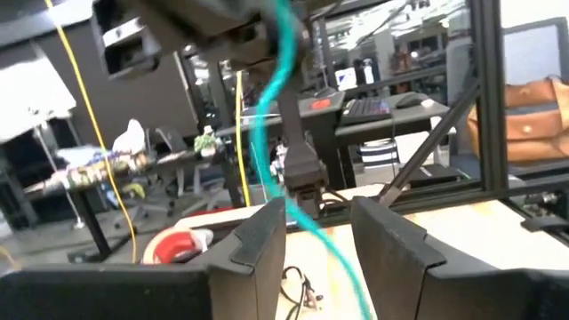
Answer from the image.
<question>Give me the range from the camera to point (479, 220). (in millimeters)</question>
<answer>510</answer>
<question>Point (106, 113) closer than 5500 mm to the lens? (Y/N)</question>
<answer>Y</answer>
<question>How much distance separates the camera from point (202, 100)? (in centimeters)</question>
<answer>349.0</answer>
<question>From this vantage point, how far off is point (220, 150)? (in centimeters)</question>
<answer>202.1</answer>
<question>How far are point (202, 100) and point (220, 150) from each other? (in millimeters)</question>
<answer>1709</answer>
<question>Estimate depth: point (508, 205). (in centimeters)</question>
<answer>53.4</answer>
